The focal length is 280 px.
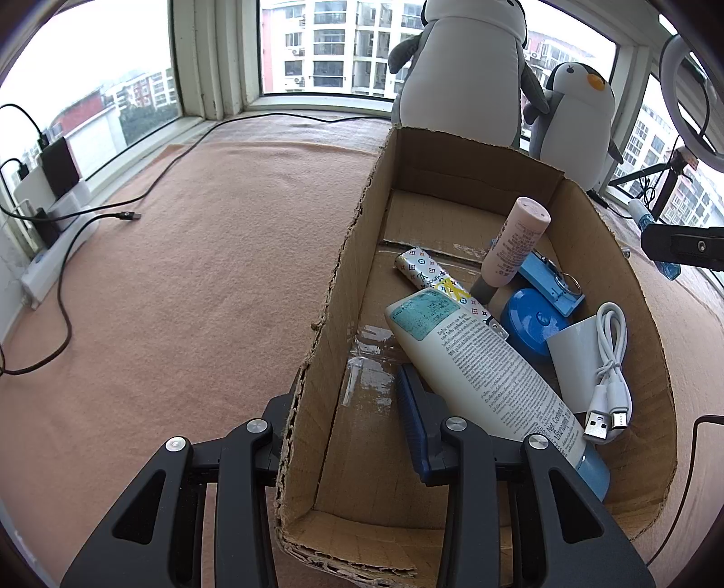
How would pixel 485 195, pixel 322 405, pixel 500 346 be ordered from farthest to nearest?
pixel 485 195
pixel 500 346
pixel 322 405

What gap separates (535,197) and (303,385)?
0.820 feet

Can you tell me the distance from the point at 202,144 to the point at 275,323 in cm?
35.0

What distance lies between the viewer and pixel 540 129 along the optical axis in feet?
0.91

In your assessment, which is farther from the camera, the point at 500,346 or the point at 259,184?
the point at 259,184

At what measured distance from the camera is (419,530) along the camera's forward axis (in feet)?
0.28

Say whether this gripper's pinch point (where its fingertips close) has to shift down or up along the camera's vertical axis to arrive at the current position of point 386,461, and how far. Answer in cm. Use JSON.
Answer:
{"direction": "down", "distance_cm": 3.5}

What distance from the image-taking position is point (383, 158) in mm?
155

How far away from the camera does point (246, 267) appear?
0.17 meters

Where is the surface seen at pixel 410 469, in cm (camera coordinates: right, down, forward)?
(2.3, 7.4, 10.4)

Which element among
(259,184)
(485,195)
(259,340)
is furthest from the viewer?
(259,184)

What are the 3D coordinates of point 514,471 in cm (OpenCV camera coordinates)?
(4.6, 5.0, 6.1)

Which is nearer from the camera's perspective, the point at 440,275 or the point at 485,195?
the point at 440,275

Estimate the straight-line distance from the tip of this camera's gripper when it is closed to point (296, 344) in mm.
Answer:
36

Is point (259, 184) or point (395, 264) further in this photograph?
point (259, 184)

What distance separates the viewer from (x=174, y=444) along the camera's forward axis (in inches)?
2.38

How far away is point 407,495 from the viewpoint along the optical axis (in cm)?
9.6

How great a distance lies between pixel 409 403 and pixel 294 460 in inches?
1.86

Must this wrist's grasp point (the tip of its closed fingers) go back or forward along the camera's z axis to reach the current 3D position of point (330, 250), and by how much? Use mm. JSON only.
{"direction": "forward", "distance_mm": 56}

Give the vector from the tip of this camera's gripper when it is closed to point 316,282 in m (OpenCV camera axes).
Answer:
(-0.025, -0.046, 0.039)

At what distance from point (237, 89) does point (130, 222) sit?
0.36 meters

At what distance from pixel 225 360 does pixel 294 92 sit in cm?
51.2

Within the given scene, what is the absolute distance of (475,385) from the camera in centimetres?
9.8

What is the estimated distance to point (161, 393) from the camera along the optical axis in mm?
118

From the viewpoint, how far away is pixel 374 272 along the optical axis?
0.17 m

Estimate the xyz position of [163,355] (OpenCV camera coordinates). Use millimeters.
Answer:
(-113, 32, 132)

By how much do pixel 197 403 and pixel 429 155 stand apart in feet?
0.79
